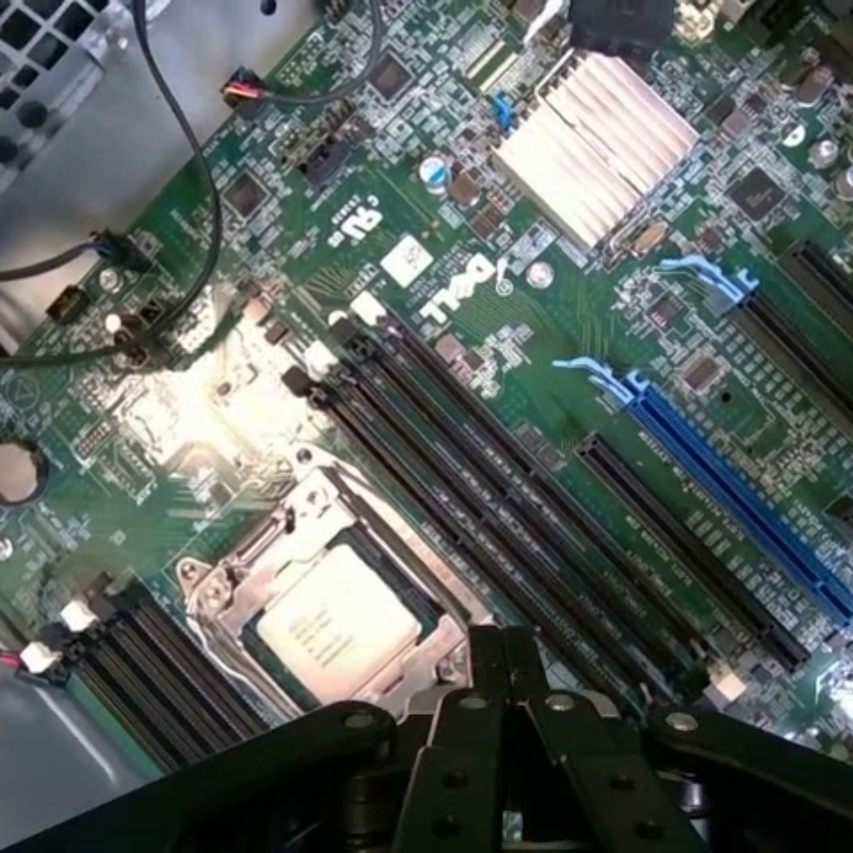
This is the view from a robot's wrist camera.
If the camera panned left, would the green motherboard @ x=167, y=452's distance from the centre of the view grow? no
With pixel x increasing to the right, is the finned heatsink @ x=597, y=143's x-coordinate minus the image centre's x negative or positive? positive
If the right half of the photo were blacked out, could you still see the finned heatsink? no
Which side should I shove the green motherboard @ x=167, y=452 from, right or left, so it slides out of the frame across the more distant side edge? left
